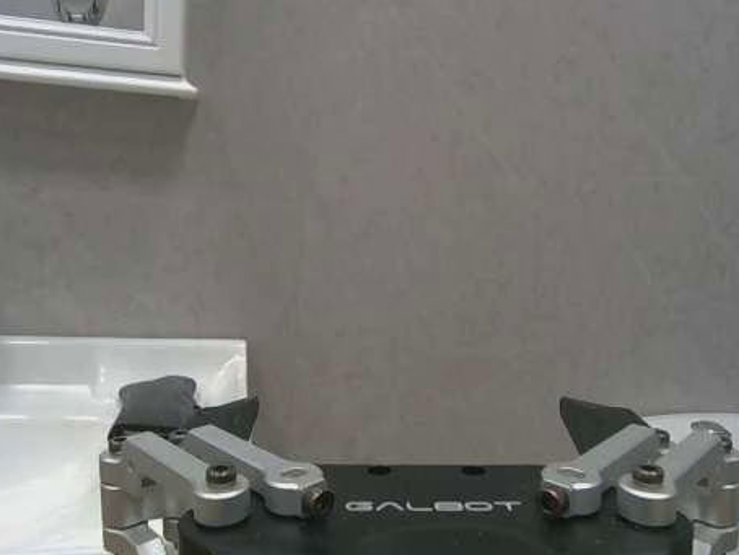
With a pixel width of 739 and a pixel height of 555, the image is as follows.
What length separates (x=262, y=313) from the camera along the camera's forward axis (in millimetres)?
810

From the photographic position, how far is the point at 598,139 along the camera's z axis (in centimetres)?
83.9

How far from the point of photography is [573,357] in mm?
915

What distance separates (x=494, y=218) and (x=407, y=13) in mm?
280

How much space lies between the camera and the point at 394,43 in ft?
2.496

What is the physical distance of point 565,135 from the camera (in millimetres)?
830

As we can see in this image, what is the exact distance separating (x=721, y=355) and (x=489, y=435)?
1.262 feet

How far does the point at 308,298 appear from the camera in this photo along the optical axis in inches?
32.14

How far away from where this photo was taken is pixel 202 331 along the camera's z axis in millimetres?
801

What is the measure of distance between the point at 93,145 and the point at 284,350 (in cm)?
33.6

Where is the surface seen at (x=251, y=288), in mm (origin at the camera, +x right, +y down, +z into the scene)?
(-148, 14, 800)

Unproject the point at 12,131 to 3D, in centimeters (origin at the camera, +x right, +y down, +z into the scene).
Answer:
(-40.1, -16.5, 71.2)

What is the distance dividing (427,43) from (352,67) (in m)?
0.097

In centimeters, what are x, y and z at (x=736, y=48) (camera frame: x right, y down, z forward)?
(50.4, -31.6, 85.2)

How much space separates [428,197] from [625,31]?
1.112ft

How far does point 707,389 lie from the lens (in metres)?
0.968

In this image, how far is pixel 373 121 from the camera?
77.9 centimetres

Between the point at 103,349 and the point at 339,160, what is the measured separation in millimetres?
364
